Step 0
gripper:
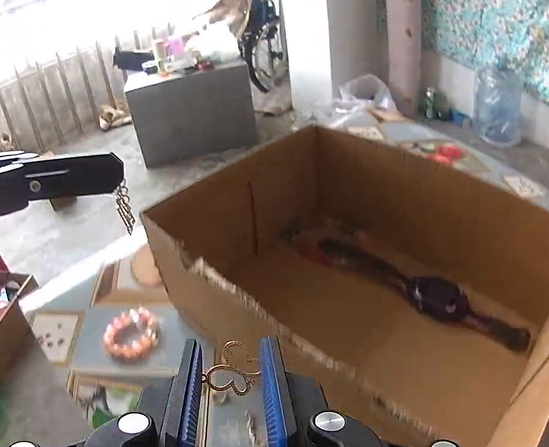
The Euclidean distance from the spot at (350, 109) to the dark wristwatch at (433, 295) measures 1.5m.
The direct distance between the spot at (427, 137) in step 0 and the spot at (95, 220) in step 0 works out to 1.3m.
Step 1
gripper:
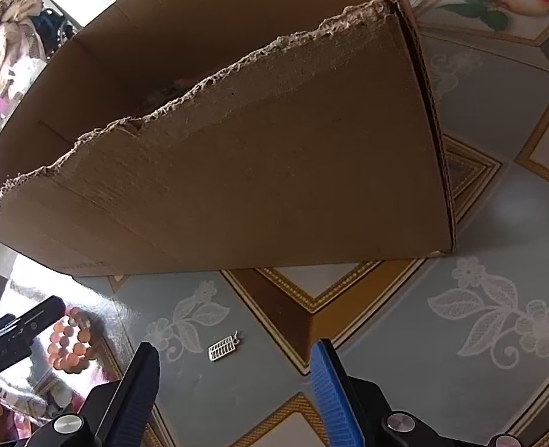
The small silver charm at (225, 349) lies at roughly 0.2m from the camera.
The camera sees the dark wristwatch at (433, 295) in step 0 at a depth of 0.3m.
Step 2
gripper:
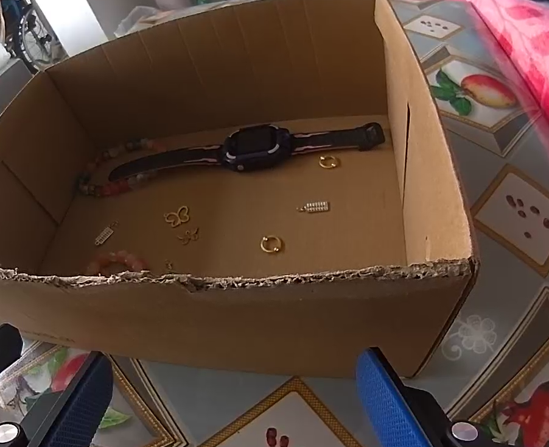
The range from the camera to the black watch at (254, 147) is 0.3m.
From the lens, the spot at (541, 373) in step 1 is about 0.1m away.
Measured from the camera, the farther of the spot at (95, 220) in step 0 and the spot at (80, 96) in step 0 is the spot at (80, 96) in step 0.
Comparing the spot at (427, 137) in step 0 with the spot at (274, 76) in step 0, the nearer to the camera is the spot at (427, 137) in step 0.
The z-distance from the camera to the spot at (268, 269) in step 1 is 0.2m.
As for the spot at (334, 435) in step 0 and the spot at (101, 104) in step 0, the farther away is the spot at (101, 104) in step 0.
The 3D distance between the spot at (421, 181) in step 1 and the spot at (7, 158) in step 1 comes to 0.3m.
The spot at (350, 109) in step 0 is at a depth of 1.7m.
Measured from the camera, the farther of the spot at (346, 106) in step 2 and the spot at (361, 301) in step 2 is the spot at (346, 106) in step 2.
